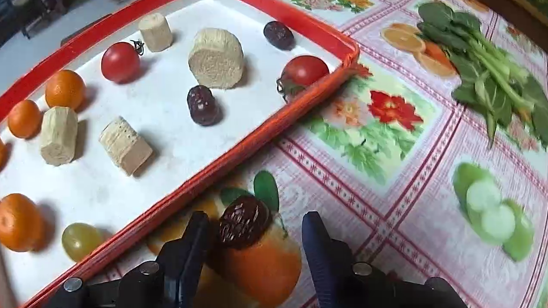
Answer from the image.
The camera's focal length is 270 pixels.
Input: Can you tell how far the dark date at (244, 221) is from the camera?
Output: 4.6 inches
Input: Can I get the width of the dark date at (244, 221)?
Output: 0.8 inches
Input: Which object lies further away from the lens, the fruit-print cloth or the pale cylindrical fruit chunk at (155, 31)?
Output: the pale cylindrical fruit chunk
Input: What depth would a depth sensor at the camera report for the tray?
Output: 5.5 inches
